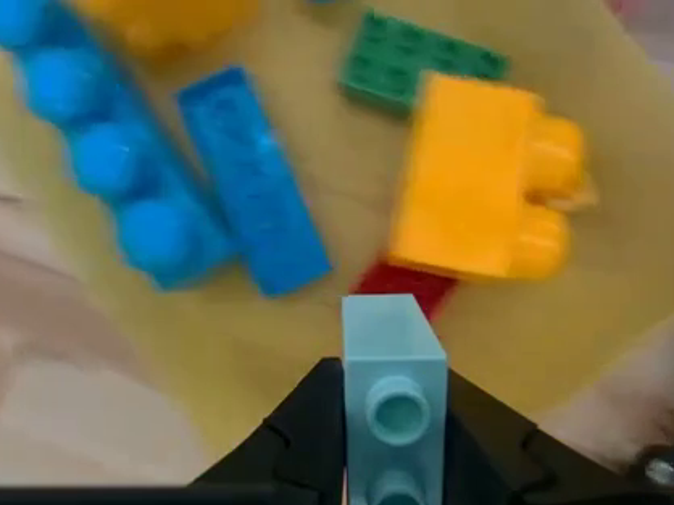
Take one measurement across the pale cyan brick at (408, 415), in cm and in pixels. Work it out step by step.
Physical span ≈ 1.6 cm
Endpoints: (345, 415), (445, 415)
Span in the image = 445 − 345 = 100 px
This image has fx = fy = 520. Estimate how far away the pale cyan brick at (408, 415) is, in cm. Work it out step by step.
Depth = focal length × physical span ÷ span in the image = 520 × 1.6 ÷ 100 = 8.3 cm
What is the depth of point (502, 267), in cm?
16.9
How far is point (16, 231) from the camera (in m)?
0.249
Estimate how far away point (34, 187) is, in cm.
24.8
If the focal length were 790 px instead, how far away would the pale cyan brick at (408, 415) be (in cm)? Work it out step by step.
Depth = focal length × physical span ÷ span in the image = 790 × 1.6 ÷ 100 = 12.6 cm
